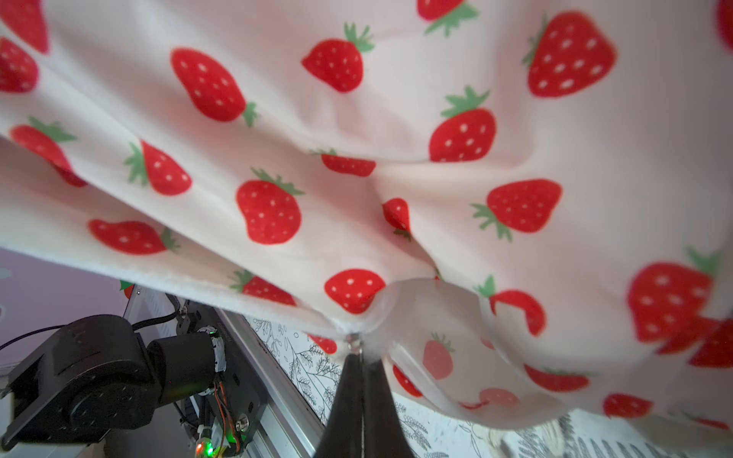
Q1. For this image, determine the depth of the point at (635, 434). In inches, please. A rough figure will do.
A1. 5

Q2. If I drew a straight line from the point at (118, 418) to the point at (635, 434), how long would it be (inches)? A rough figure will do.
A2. 13

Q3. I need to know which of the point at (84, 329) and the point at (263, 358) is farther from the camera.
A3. point at (263, 358)

